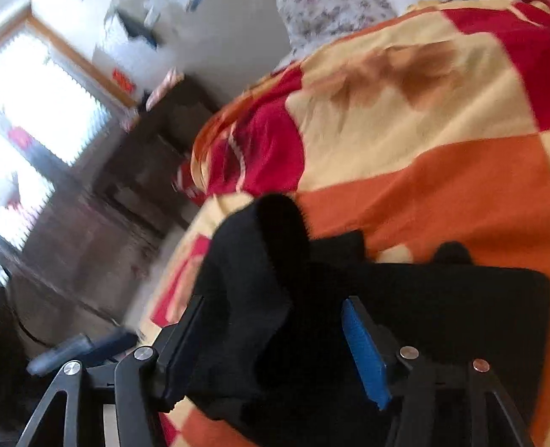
<question>Compared to pixel <142, 40>, how much farther from the lens is pixel <109, 151>? Measure in metres. Round it. Leave out the unit.</question>
<answer>0.6</answer>
<question>What depth does the camera see pixel <68, 216> at? Measure in metres. Round it. Leave out the unit.</question>
<answer>1.7</answer>
<question>Is pixel <483, 259> nearer the camera than pixel <126, 96>, or is it the reverse?</question>
<answer>pixel <483, 259></answer>
<question>Which has more distance from the camera: pixel <152, 238> or pixel <315, 240>?</question>
<answer>pixel <152, 238></answer>
<question>Tell me how far it is between pixel <152, 238> and pixel <142, 40>. Measure in metres. Round it. Leave out the unit.</question>
<answer>1.7</answer>
